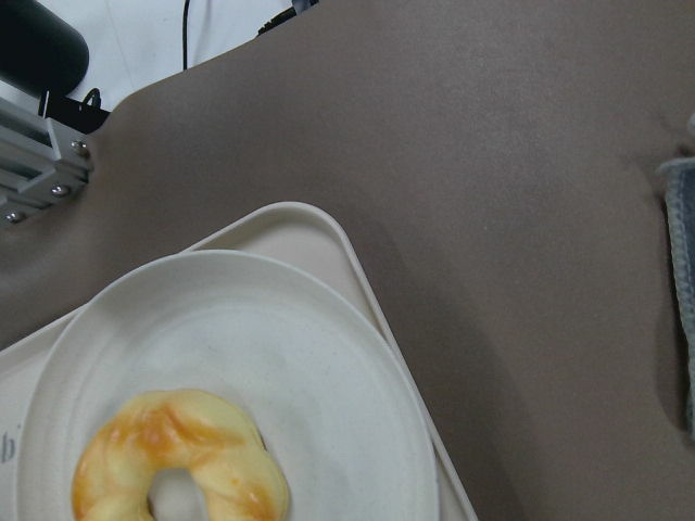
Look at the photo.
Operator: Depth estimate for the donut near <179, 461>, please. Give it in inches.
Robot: 8.1 in
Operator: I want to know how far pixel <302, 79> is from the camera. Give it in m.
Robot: 0.262 m
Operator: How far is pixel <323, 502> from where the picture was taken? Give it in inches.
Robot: 8.4 in
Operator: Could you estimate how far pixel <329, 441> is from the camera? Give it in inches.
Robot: 8.5 in
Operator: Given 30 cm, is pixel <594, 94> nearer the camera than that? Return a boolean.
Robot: true
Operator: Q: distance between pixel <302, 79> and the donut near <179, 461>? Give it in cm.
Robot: 19.1 cm
